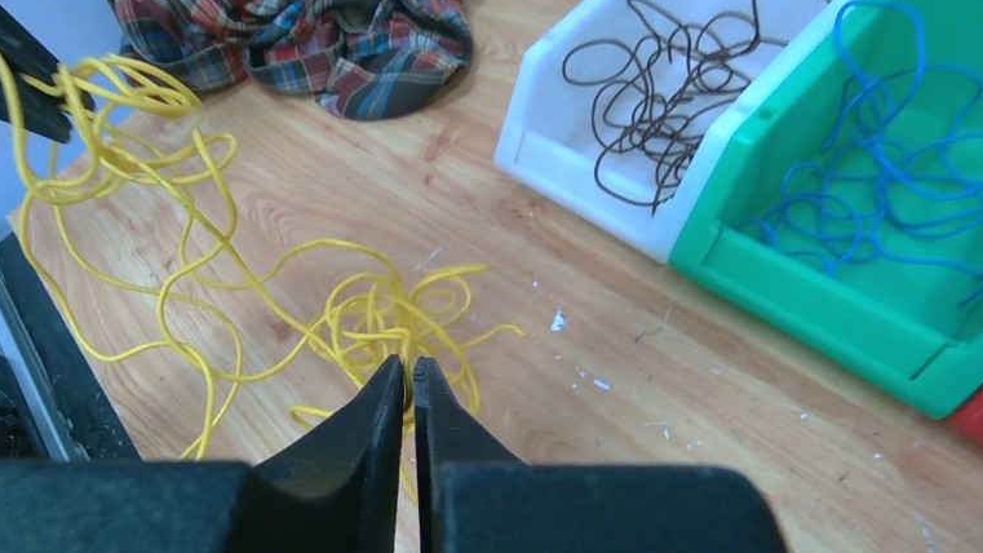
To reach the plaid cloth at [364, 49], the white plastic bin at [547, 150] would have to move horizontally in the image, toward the left.
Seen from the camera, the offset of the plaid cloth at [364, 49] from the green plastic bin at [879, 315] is 230 mm to the left, 205 mm up and 225 mm forward.
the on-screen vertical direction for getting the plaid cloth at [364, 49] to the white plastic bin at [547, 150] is down
